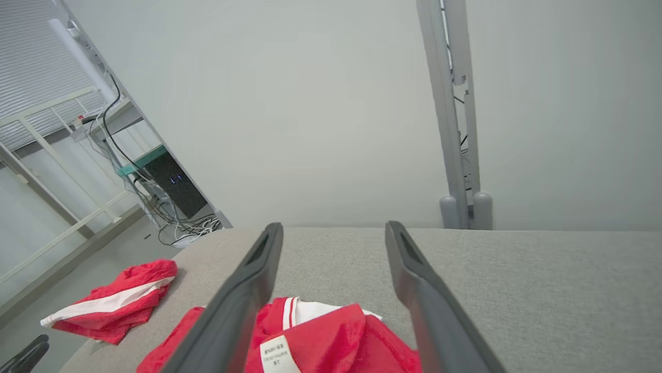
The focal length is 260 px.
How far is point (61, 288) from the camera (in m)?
1.575
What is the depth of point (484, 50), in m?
0.428
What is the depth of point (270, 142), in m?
0.767
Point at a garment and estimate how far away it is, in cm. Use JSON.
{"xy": [100, 317], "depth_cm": 40.6}
